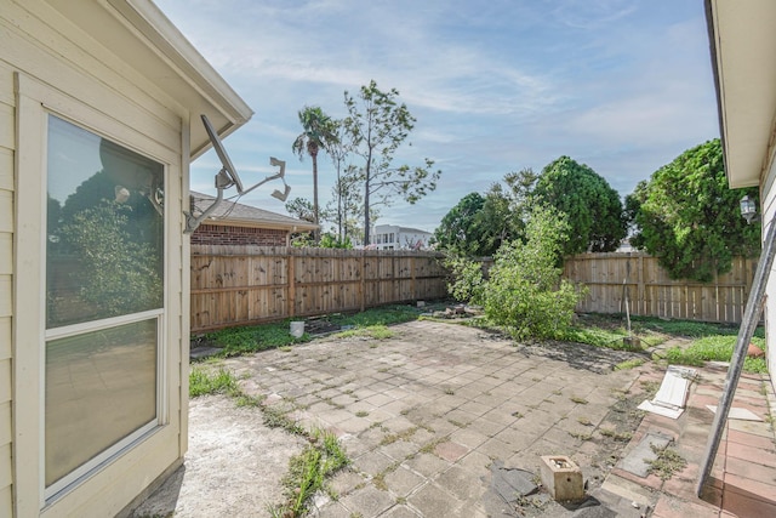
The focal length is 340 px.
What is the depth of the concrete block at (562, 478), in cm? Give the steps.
Endpoints: (562, 455), (562, 502)
Physical span ≈ 27.2 cm
Apparent span = 502 − 455 = 47 px
Distance from the camera = focal length × physical span / apparent span = 340 × 27.2 / 47 = 196.8 cm
